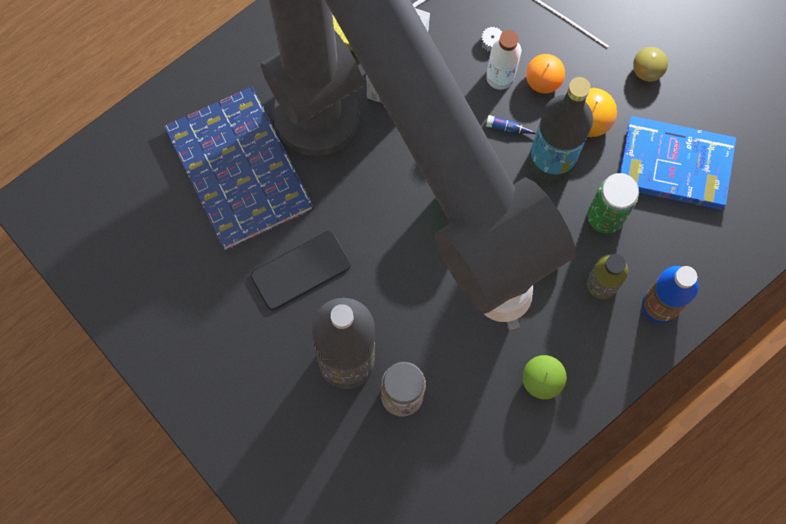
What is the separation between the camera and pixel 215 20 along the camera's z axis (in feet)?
9.60

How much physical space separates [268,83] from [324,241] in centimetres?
26.6

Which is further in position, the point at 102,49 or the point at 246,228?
the point at 102,49

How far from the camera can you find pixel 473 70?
7.026 ft

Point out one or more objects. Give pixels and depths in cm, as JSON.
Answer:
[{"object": "bottle", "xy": [562, 133], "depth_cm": 190.1}]

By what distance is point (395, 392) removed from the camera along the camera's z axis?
1.87 m

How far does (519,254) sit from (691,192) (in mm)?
768

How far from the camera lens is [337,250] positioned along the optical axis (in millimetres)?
2044

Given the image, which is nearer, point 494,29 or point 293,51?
point 293,51

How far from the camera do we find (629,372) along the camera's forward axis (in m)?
2.00

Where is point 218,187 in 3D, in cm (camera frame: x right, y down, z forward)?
(-28.2, -12.1, 206.0)

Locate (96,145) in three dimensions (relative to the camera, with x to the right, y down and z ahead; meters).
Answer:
(-0.487, -0.191, 2.096)

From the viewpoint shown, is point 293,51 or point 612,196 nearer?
point 293,51

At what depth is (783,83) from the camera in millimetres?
2143

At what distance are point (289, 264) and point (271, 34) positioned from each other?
406mm

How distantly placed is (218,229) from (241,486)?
408mm

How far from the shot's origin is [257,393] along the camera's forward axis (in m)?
1.99

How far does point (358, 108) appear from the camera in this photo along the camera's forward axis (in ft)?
6.84
